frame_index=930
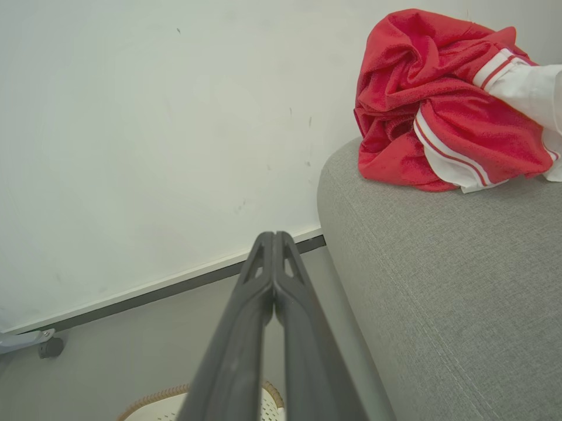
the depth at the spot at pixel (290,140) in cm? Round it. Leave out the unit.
65
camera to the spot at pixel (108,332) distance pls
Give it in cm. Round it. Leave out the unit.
80
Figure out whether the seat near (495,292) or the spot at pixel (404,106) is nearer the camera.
seat near (495,292)
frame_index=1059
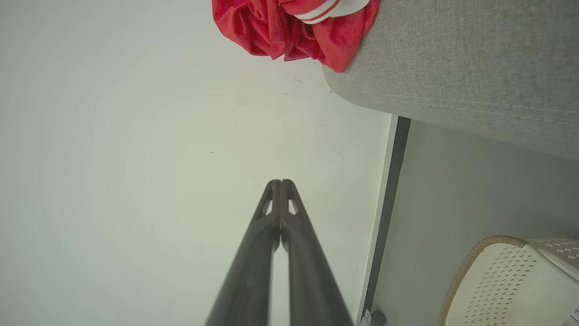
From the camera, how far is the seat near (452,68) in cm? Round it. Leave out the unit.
15
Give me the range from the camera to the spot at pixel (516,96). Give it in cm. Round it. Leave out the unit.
12
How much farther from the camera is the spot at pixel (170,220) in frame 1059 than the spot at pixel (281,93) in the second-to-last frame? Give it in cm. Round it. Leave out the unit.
10
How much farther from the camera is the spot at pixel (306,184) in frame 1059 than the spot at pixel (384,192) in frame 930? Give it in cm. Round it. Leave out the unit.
36
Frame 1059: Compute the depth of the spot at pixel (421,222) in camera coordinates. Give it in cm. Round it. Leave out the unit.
64
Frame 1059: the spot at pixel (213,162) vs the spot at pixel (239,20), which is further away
spot at pixel (213,162)
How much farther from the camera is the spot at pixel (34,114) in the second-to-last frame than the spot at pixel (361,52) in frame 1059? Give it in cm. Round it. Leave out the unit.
33
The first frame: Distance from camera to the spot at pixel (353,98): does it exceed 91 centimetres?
Nope
